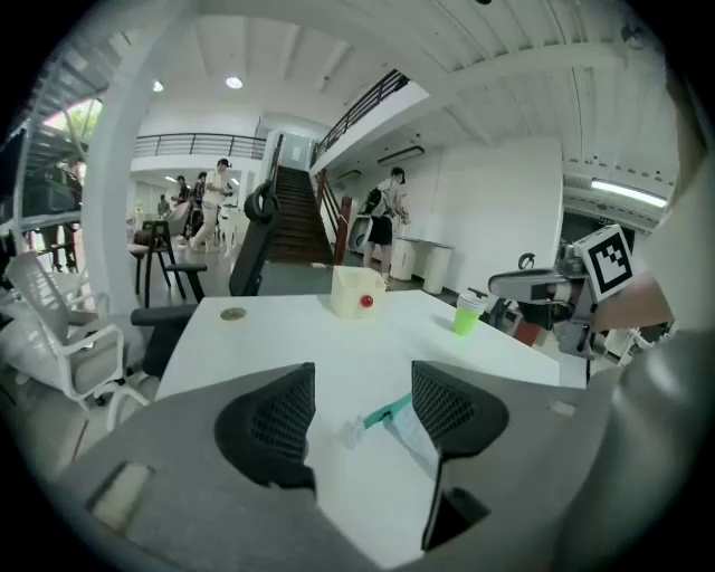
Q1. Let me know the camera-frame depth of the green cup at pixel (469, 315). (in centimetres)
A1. 39.2 centimetres.

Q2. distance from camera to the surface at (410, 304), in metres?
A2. Approximately 0.573 metres.

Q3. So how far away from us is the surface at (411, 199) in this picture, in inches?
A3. It's roughly 122.2 inches from the lens.

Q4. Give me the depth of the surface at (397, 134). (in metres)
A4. About 2.391 metres from the camera.

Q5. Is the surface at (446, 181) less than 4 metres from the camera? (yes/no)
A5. yes

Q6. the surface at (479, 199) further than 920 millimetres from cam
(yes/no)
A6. yes

